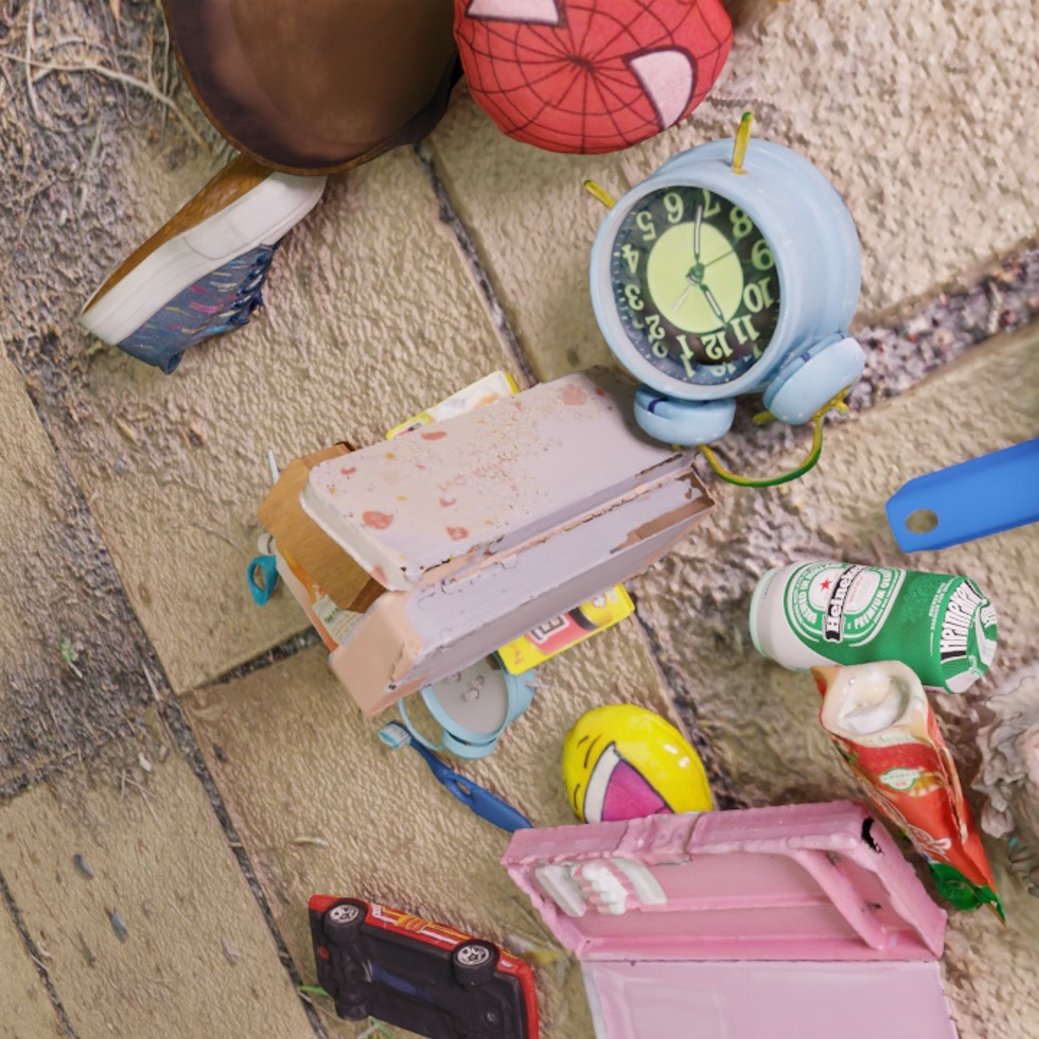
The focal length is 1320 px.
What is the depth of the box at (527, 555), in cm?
62.2
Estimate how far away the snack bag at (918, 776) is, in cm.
59.2
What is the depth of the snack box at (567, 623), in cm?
72.7
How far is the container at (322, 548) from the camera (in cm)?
81.0
